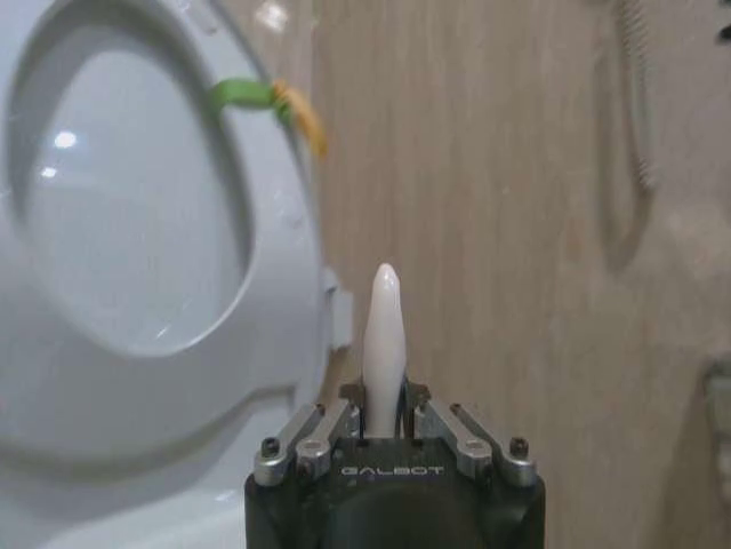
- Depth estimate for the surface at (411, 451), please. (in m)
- Roughly 0.130 meters
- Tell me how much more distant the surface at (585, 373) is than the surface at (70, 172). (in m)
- Roughly 0.174 meters
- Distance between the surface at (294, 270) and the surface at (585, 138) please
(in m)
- Roughly 0.439 meters
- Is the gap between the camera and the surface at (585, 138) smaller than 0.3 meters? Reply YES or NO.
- NO
